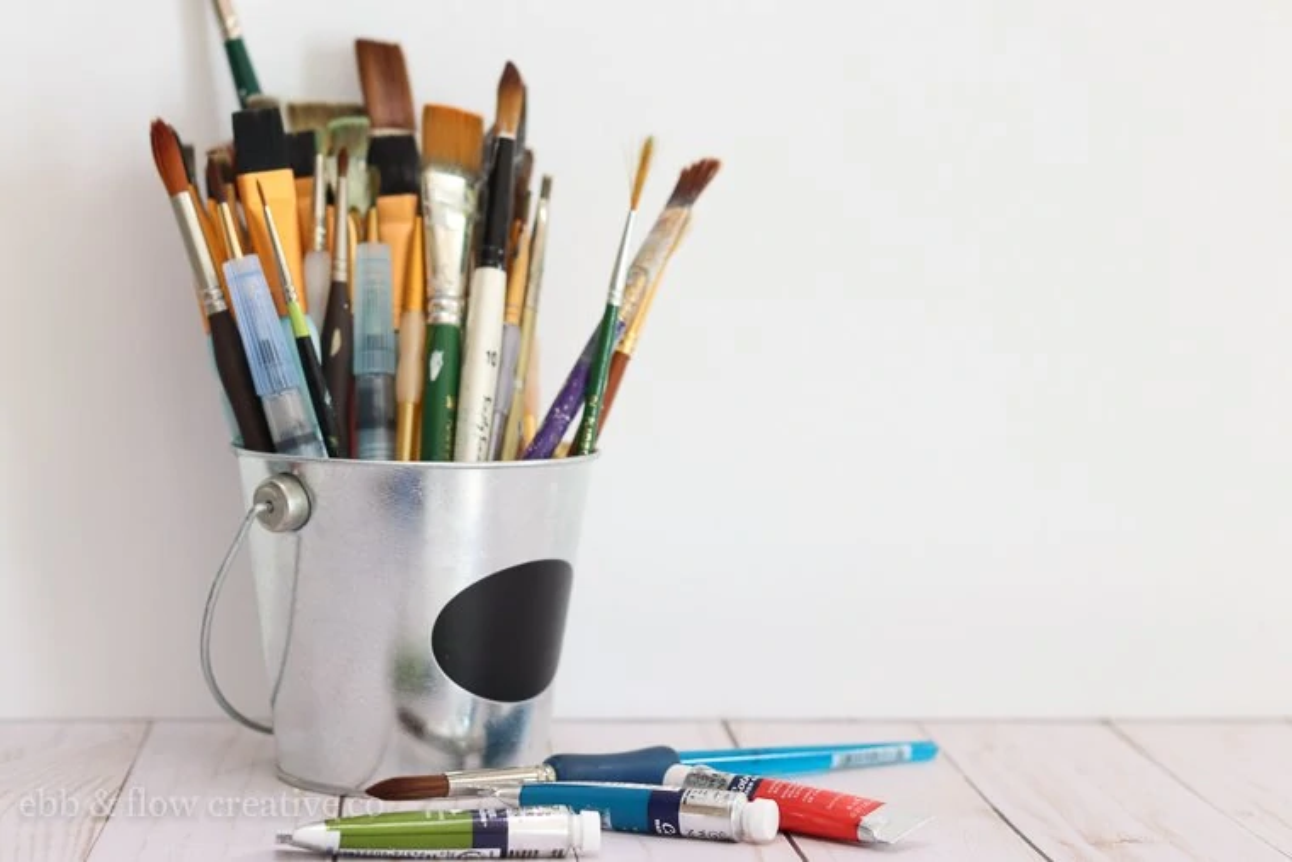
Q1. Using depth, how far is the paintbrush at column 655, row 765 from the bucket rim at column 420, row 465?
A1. 0.137 m

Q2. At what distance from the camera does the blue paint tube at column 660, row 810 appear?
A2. 0.820 m

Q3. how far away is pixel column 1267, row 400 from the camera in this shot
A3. 1.003 m

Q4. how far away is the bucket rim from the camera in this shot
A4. 0.830 m

